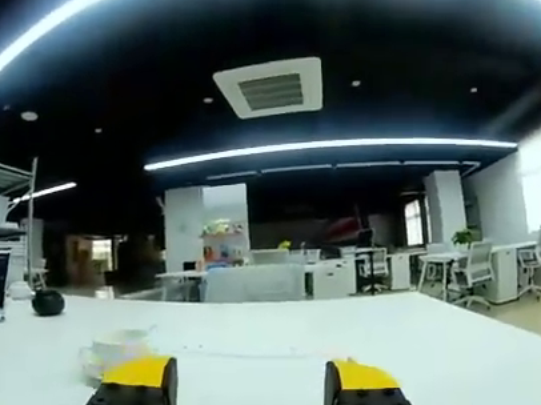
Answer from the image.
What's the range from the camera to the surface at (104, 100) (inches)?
98.1

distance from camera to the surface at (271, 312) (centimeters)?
88.9

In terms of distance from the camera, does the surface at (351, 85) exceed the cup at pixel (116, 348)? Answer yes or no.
Yes.

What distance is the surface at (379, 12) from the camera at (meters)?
1.700

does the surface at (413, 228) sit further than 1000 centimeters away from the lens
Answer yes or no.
No.

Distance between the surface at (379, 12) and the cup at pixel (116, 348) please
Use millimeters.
2438

